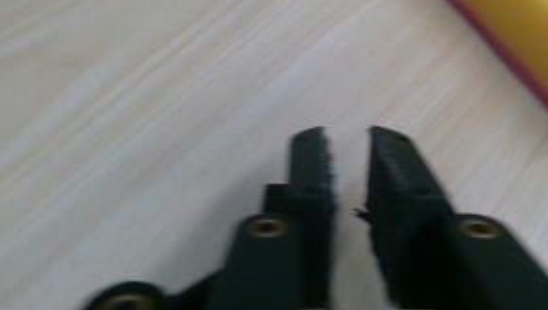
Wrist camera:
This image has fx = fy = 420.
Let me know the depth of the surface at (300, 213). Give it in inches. The depth is 3.0 inches.
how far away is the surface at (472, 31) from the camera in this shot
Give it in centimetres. Estimated at 15.4 centimetres.
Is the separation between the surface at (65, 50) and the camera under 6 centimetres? nope
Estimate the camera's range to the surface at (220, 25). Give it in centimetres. Close to 15.5 centimetres.
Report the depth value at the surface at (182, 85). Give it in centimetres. Close to 14.5 centimetres.
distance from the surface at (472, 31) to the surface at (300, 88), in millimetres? ~74 millimetres
